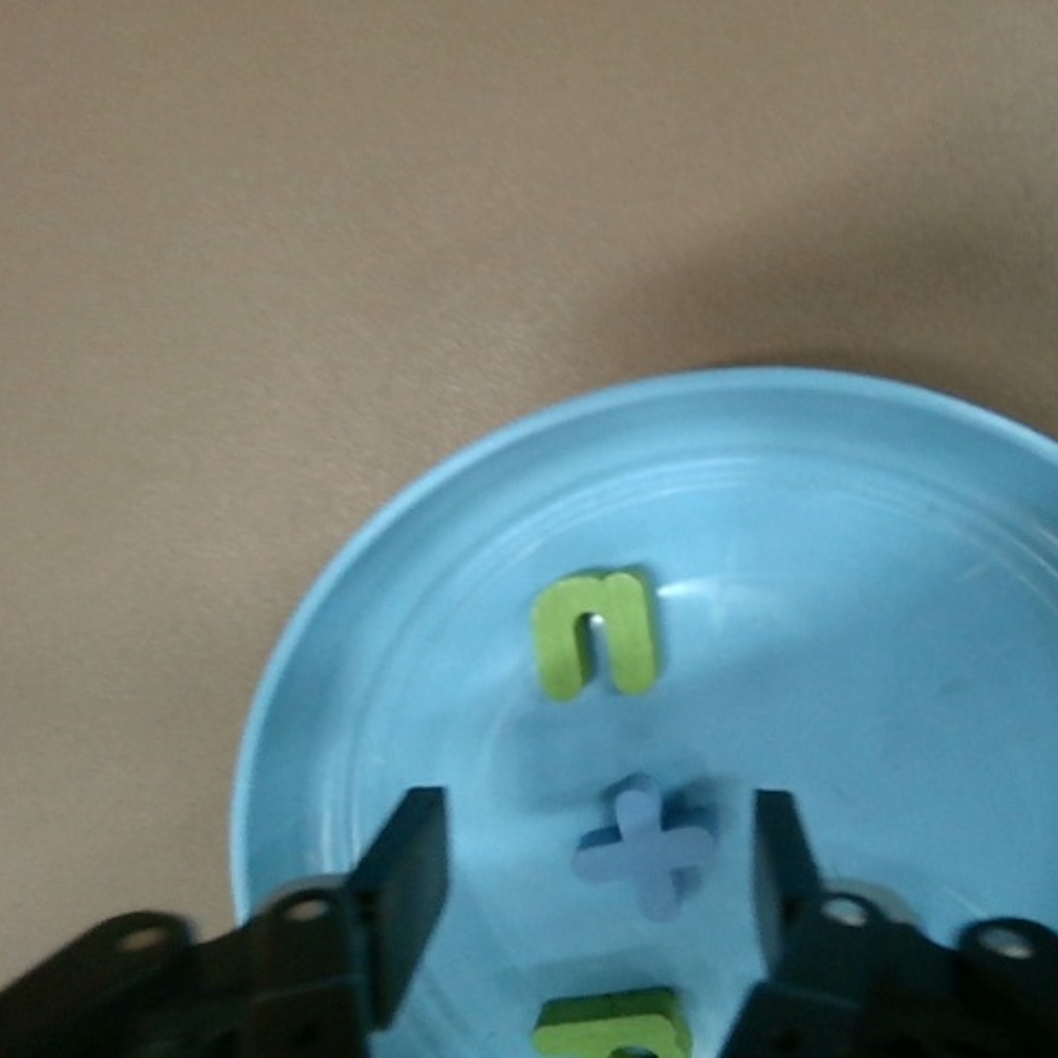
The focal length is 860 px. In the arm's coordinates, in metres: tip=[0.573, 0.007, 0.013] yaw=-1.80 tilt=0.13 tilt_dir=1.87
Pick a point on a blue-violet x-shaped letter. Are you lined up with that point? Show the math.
Blue-violet x-shaped letter: at (644, 845)
Spot straight below the gripper: (605, 836)
Error right in the image ≈ 0.009 m
Error up in the image ≈ -0.002 m
Image right, in the arm's axes = (cos(yaw), sin(yaw)) = (cos(-1.80), sin(-1.80)) = (-0.227, -0.974)
Image up, in the arm's axes = (-sin(yaw), cos(yaw)) = (0.974, -0.227)
Move = error right × image right + error up × image up = 0.009 × (-0.227, -0.974) + (-0.002) × (0.974, -0.227) = (-0.004, -0.008) m
Target = tip + move = (0.573, 0.007) + (-0.004, -0.008) = (0.569, -0.001) m
Length of the move = √((-0.004)² + (-0.008)²) = 0.009 m
Lined up (within 0.02 m)? 0.009 < 0.02, so yes
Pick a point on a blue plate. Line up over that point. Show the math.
Blue plate: at (997, 662)
Spot straight below the gripper: (605, 836)
Error right in the image ≈ 0.078 m
Error up in the image ≈ 0.037 m
Image right, in the arm's axes = (cos(yaw), sin(yaw)) = (cos(-1.80), sin(-1.80)) = (-0.227, -0.974)
Image up, in the arm's axes = (-sin(yaw), cos(yaw)) = (0.974, -0.227)
Move = error right × image right + error up × image up = 0.078 × (-0.227, -0.974) + 0.037 × (0.974, -0.227) = (0.018, -0.084) m
Target = tip + move = (0.573, 0.007) + (0.018, -0.084) = (0.591, -0.077) m
Length of the move = √(0.018² + (-0.084)²) = 0.086 m
Lined up to begin with (within 0.02 m)? 0.086 ≥ 0.02, so no
